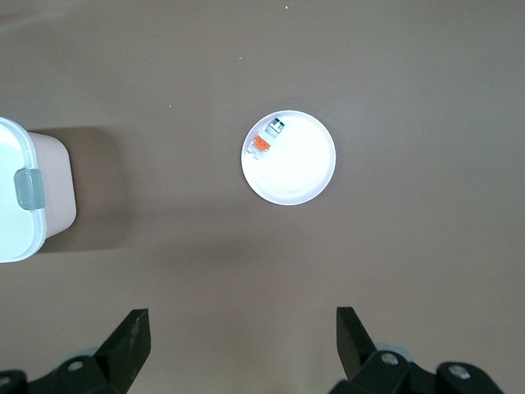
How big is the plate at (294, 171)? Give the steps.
Actual size ≈ 18.3 cm
Opposite edges: (255, 190), (321, 124)
Apparent size = sqrt((321 - 255)^2 + (190 - 124)^2) = 93 px
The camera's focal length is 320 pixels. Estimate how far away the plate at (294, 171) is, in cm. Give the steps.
Distance = focal length * actual size / apparent size = 320 * 18.3 / 93 = 63.0 cm
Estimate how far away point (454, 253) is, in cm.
65.3
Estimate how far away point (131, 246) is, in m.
0.674
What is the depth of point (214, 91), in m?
0.628
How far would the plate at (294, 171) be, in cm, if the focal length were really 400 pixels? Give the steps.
Distance = focal length * actual size / apparent size = 400 * 18.3 / 93 = 78.7 cm
